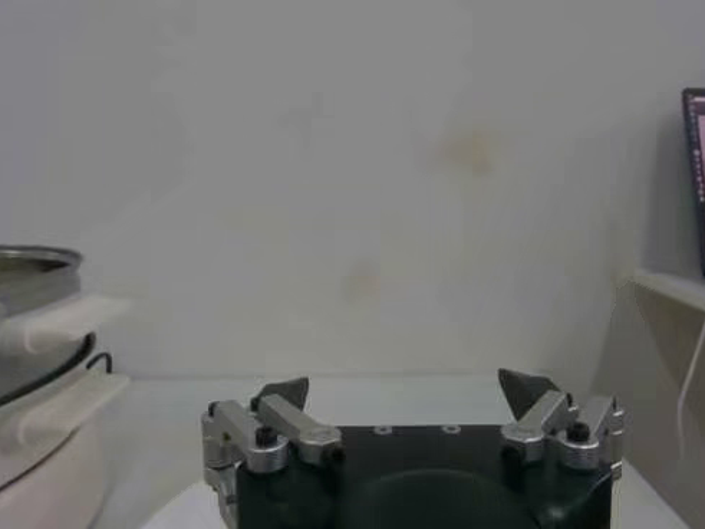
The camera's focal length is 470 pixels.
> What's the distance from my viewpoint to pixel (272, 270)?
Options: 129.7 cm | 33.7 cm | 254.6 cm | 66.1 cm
66.1 cm
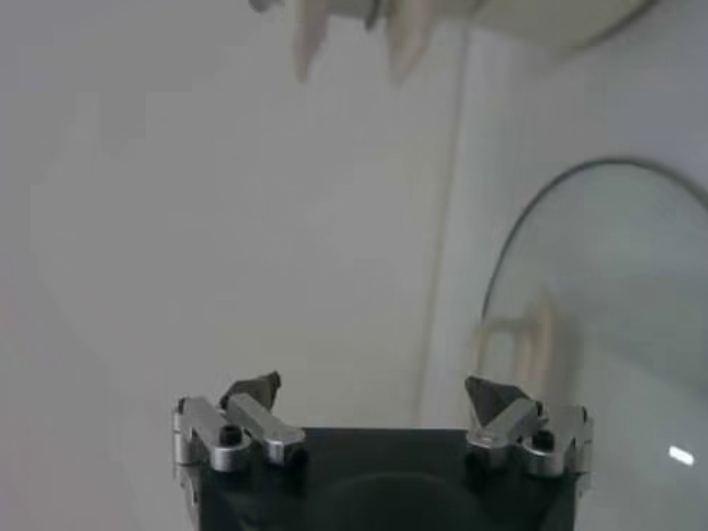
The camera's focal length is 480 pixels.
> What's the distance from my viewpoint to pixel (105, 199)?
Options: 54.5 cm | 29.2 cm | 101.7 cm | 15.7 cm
54.5 cm
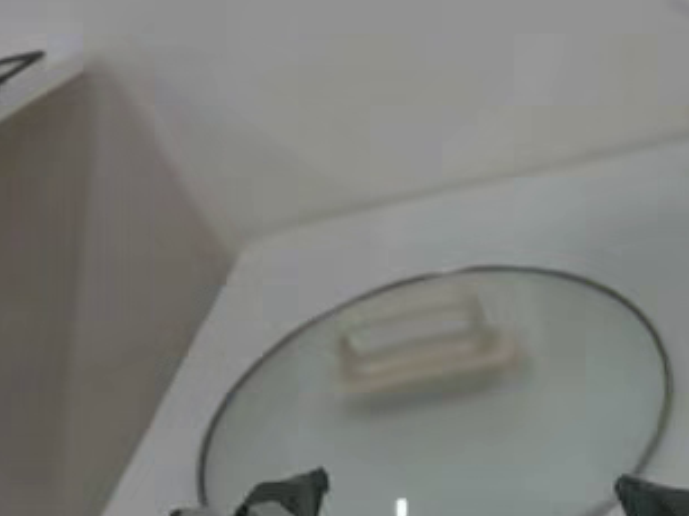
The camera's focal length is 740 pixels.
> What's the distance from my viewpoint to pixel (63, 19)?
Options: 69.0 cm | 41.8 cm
69.0 cm
